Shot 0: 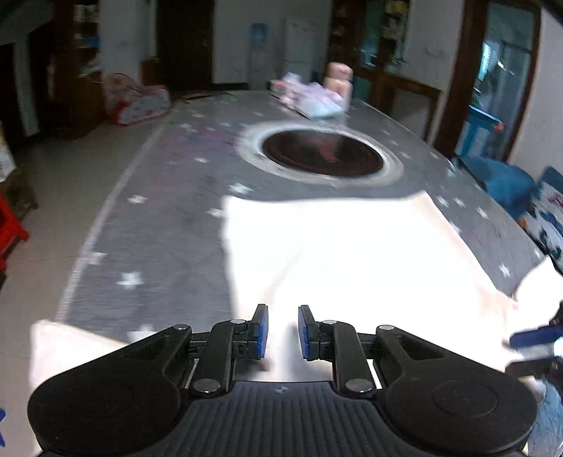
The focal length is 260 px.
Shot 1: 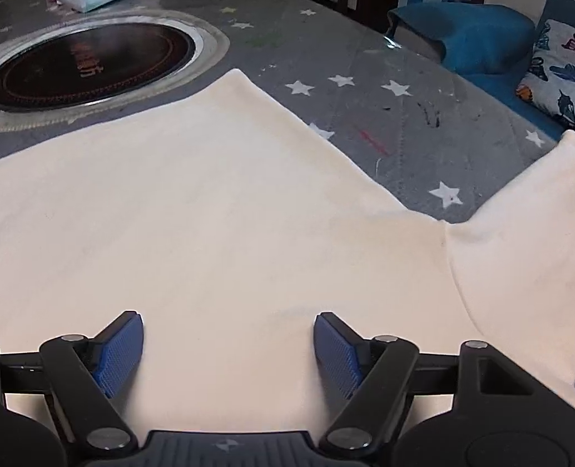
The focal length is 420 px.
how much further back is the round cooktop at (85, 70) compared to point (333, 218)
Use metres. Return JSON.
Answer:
{"answer_m": 0.14}
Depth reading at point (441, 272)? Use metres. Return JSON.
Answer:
{"answer_m": 0.20}
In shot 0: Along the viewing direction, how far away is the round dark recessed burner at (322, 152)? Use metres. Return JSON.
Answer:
{"answer_m": 0.46}
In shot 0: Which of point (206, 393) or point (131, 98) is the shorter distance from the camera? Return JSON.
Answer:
{"answer": "point (206, 393)"}
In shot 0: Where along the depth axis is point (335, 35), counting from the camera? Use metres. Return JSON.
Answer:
{"answer_m": 3.51}
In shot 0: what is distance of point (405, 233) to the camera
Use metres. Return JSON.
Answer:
{"answer_m": 0.29}
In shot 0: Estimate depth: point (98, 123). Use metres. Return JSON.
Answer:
{"answer_m": 2.76}
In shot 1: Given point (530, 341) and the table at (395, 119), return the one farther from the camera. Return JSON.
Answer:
{"answer": "table at (395, 119)"}
